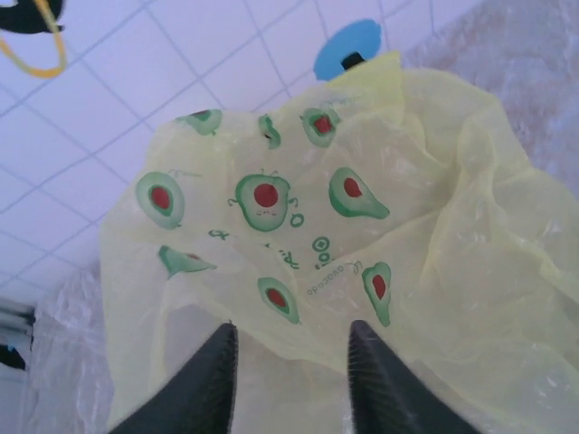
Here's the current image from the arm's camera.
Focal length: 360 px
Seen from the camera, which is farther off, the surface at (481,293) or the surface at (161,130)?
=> the surface at (161,130)
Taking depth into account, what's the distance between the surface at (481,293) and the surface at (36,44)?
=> 41.2 centimeters
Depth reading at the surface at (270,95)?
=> 41.1 centimeters
